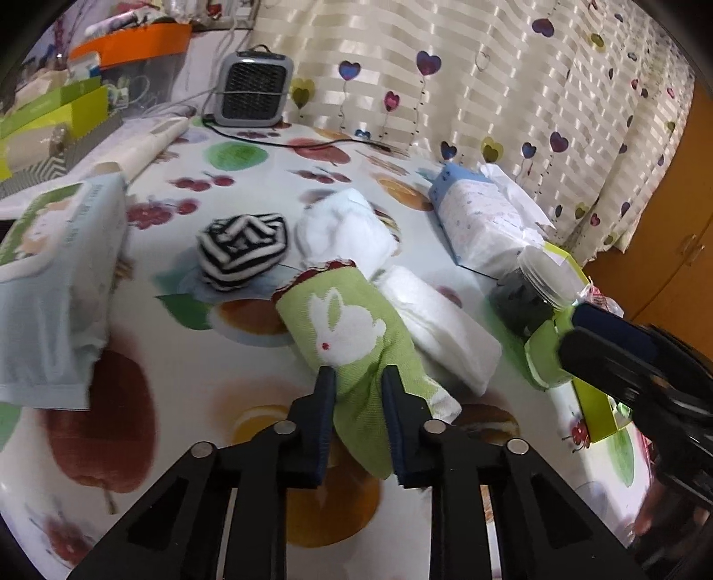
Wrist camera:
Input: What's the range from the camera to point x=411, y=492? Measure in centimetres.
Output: 11.7 cm
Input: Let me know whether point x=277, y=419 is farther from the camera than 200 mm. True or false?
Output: false
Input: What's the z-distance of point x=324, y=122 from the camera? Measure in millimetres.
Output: 502 mm
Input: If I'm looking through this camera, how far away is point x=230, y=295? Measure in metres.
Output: 0.161 m
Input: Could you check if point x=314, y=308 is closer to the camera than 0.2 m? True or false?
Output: true
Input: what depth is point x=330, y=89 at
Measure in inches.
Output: 17.4 in
